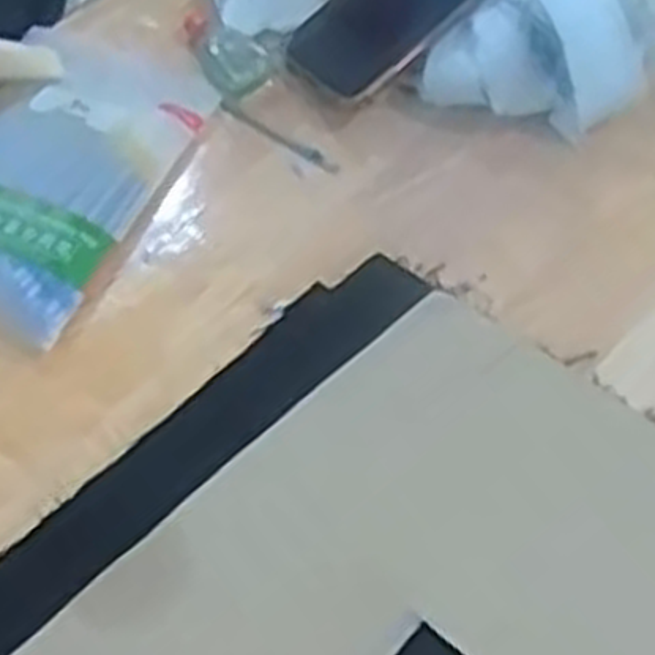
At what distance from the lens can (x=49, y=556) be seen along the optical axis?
0.497 meters

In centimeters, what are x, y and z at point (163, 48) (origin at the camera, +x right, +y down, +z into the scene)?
(-8.6, -14.7, 66.1)

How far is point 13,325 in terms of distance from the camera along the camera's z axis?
559mm

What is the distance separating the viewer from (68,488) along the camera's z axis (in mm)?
523

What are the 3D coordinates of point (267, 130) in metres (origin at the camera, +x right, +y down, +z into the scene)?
(-0.030, -0.100, 0.636)

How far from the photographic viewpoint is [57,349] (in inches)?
21.90

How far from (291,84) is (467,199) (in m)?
0.113

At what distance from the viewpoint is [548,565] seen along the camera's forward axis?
0.485 m

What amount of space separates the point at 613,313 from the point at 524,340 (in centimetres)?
4.5

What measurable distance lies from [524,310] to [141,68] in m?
0.236

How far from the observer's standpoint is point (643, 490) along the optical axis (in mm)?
511

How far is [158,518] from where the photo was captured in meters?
0.503

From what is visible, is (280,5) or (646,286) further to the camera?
(280,5)

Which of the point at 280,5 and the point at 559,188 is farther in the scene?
the point at 280,5

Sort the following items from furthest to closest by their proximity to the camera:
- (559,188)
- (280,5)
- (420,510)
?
1. (280,5)
2. (559,188)
3. (420,510)

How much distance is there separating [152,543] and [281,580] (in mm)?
54

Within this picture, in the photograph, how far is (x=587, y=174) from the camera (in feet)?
2.026

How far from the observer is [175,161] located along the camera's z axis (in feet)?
2.030

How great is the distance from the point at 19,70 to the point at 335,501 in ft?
0.961

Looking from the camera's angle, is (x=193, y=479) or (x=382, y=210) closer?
(x=193, y=479)

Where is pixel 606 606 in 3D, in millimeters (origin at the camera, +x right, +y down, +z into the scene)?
(105, 106, 479)

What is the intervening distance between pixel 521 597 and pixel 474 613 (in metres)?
0.019

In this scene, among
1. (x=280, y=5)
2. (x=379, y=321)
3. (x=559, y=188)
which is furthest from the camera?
(x=280, y=5)
